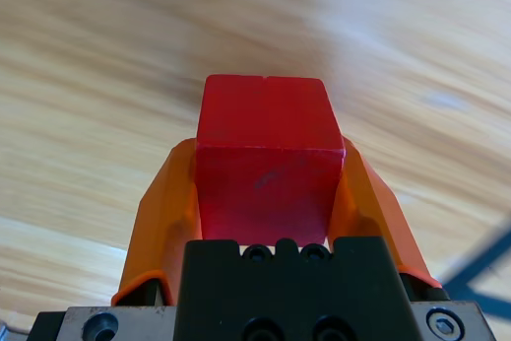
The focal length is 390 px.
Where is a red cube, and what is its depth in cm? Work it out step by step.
Position in the image: (269, 149)
Endpoints: (195, 158), (342, 163)
Span in pixels = sqrt((342 - 195)**2 + (163 - 158)**2) = 147 px
Physical span ~ 4.0 cm
Depth = focal length * physical span / span in pixels = 390 * 4.0 / 147 = 10.6 cm
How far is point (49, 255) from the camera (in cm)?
21.9
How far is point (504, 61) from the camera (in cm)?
14.7
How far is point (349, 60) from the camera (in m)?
0.148
